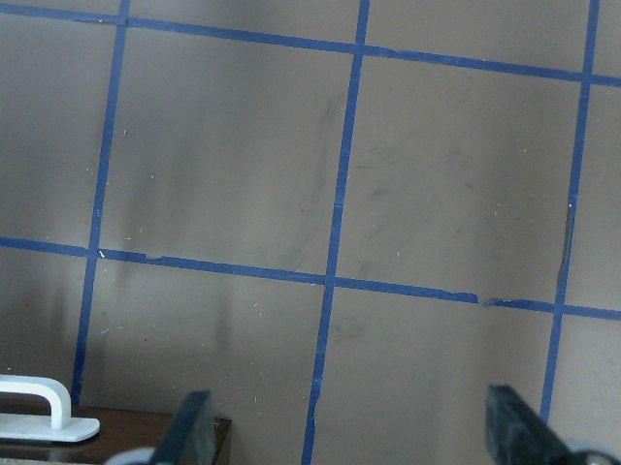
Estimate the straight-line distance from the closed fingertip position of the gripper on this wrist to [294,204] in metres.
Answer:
0.311

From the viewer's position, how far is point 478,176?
0.458 metres

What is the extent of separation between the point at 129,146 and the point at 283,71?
6.83 inches

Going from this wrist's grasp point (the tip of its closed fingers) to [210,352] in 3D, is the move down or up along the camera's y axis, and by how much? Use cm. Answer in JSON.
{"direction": "down", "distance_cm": 6.3}

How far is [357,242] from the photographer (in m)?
0.458

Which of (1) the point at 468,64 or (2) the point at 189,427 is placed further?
(1) the point at 468,64

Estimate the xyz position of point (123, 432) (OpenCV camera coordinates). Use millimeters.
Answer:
(-173, 183, 414)

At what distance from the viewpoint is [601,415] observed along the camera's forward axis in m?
0.463

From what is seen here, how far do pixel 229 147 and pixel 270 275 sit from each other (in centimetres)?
13.6

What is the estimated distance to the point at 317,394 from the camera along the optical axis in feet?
1.512

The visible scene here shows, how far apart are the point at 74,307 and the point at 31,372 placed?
81 millimetres

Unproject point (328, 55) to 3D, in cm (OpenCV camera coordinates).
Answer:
(1.7, -18.0, 45.4)

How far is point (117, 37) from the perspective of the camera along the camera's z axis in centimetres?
45.2

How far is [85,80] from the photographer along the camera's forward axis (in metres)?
0.453

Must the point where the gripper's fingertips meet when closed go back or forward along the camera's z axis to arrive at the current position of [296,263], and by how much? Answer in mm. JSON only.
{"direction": "forward", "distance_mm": 298}

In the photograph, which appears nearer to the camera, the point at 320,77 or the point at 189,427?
the point at 189,427

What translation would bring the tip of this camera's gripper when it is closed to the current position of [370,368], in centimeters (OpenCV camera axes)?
(4.8, 8.0, 30.0)

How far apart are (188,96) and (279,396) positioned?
0.319 meters

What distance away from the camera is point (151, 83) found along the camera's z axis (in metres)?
0.454

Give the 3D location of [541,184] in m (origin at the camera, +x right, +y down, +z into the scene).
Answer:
(0.234, -0.051, 0.458)

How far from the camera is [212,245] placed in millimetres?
457

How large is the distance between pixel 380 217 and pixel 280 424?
236 millimetres

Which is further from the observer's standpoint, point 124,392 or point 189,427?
point 124,392

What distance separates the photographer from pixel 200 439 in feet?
0.425

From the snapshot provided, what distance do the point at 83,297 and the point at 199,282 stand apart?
0.389 ft
